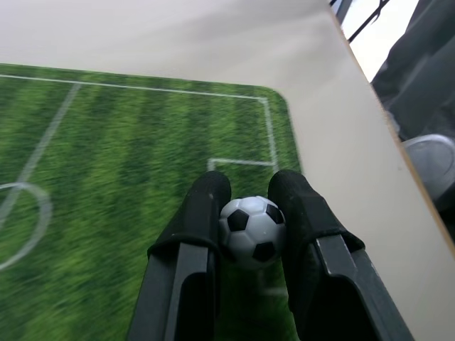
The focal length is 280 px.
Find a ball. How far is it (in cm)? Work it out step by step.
Position in the image: (253, 228)
Edge pixels: (252, 196), (252, 268)
Span in the image = 268 − 196 = 72 px
Actual span ≈ 2.1 cm
Distance = focal length × actual span / span in the image = 280 × 2.1 / 72 = 8.2 cm
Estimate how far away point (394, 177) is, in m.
0.14
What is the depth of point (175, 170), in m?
0.13
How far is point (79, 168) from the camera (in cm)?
12.5
